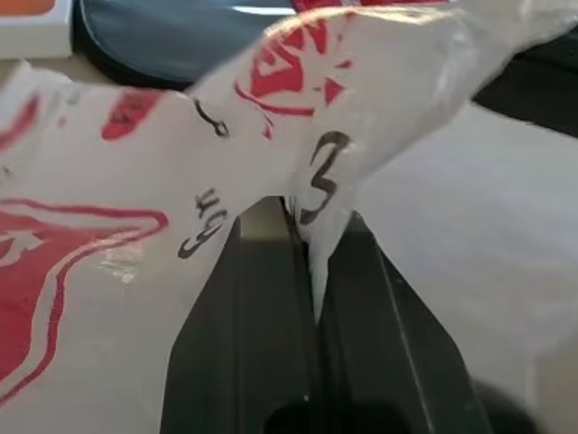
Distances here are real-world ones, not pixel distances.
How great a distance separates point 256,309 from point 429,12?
0.05m

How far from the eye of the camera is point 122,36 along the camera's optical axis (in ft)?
1.21

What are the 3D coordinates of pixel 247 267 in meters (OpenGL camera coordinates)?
(-0.005, -0.006, -0.070)

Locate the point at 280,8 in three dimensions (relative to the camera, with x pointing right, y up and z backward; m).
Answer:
(-0.006, 0.148, -0.413)

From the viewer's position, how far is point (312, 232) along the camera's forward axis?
0.249 feet

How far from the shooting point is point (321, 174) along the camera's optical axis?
8.0 centimetres

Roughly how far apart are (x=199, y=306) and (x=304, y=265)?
0.01 m

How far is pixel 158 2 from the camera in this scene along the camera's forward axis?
402mm

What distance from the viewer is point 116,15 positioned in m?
0.38

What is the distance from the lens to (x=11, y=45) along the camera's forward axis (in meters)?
0.36

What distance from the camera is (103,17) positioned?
1.239 feet

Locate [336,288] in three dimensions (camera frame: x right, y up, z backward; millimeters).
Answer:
(5, -8, -69)

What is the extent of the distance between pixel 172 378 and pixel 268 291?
1.4cm

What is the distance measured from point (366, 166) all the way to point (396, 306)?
0.02 m

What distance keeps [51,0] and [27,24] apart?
0.03 metres

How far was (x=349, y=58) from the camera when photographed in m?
0.08

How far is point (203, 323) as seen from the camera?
0.220 feet
